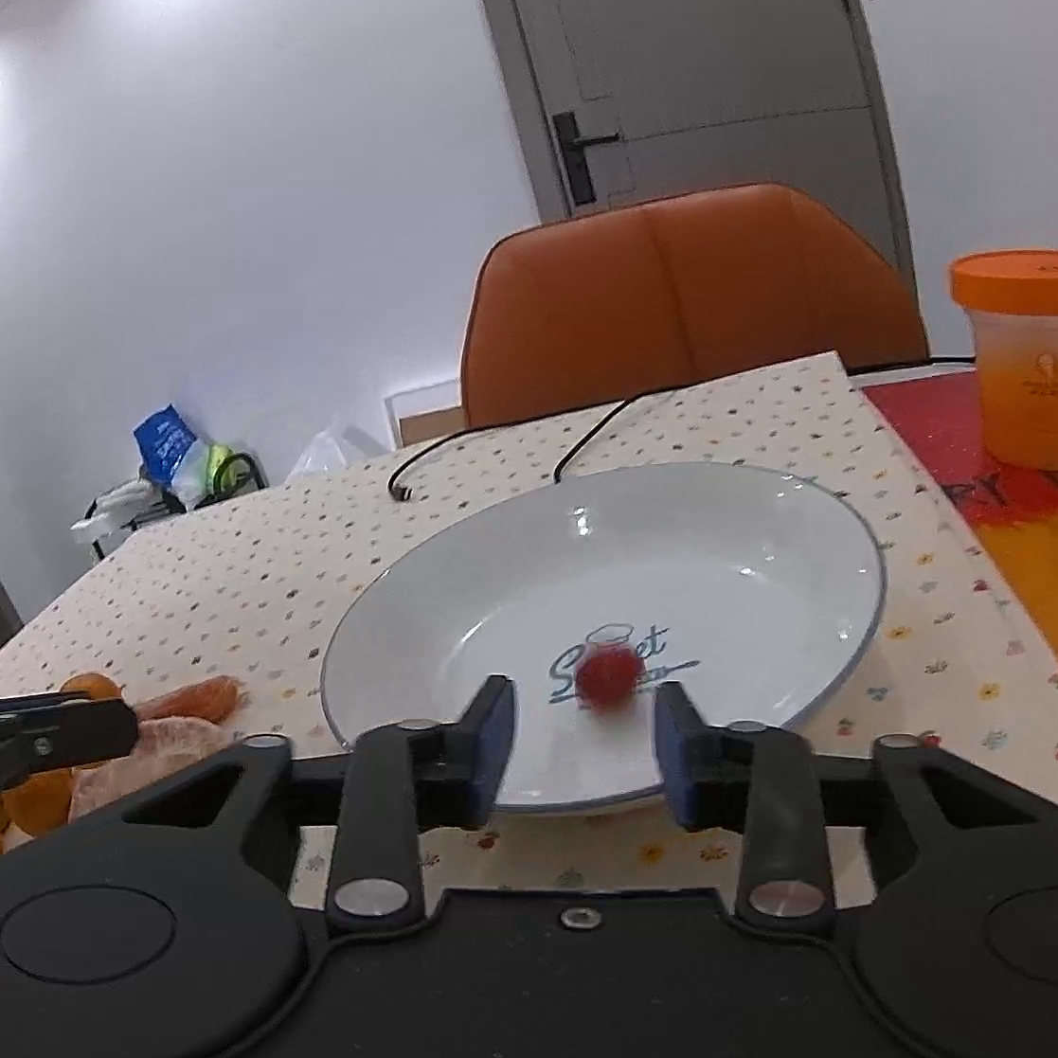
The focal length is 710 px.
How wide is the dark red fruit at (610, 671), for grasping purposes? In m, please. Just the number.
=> 0.021
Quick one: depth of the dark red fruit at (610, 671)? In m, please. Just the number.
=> 0.241
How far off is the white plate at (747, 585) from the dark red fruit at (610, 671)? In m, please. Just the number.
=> 0.074
